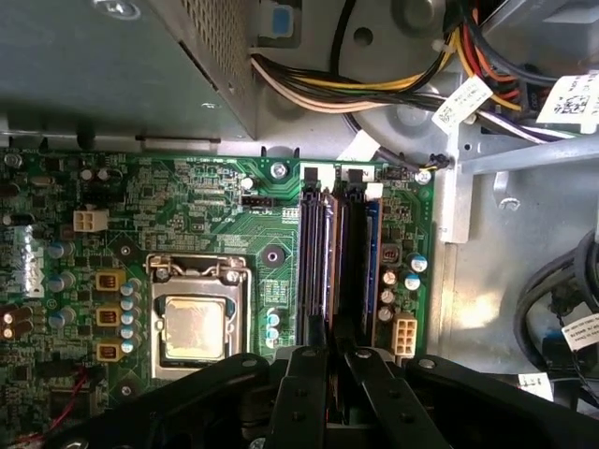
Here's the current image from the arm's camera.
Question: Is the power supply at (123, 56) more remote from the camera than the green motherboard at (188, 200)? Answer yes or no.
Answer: No.

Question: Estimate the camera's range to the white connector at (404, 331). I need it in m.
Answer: 0.181 m.

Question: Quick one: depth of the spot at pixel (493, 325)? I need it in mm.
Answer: 211 mm.

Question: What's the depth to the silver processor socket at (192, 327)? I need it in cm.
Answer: 18.7 cm.

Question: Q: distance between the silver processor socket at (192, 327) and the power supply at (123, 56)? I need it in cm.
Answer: 14.1 cm.

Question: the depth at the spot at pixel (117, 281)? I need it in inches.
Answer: 7.2 in.

